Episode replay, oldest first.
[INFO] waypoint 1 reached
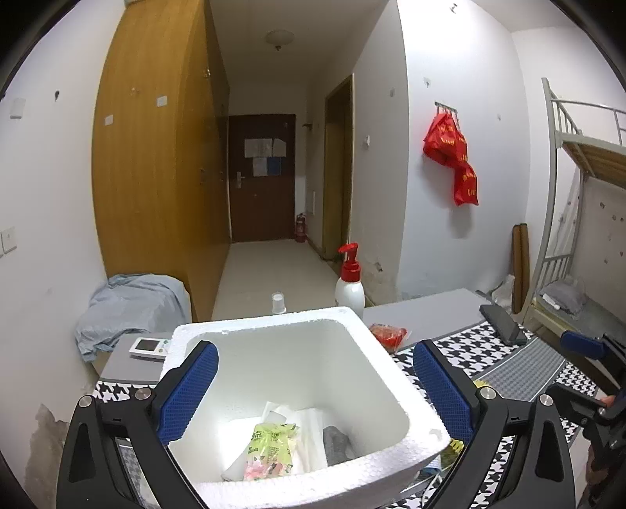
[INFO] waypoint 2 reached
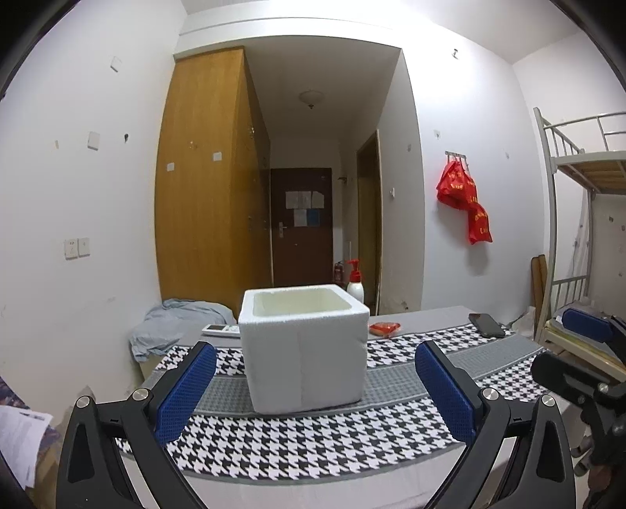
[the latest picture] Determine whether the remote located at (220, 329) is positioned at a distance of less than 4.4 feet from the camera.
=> yep
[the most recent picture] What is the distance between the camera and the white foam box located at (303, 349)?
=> 1 foot, roughly.
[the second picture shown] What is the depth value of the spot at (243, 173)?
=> 6 feet from the camera.
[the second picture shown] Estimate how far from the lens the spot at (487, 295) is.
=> Looks like 5 feet.
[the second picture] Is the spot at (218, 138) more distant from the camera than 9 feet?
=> nope
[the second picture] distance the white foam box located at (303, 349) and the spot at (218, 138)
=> ~5 feet
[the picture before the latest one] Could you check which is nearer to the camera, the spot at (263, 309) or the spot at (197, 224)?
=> That's the spot at (197, 224).
